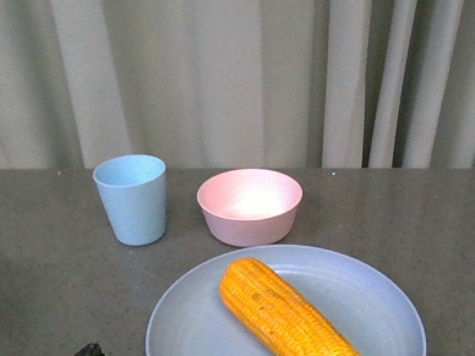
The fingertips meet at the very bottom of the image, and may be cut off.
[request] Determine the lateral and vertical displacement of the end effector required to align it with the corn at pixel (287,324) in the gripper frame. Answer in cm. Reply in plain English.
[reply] To line the gripper up with the corn at pixel (287,324) in its own frame, it should move 0.8 centimetres right and 16.9 centimetres down.
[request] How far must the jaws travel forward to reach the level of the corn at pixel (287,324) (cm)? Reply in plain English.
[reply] The along-axis distance from the fingertips to the corn at pixel (287,324) works out to 21.6 centimetres.
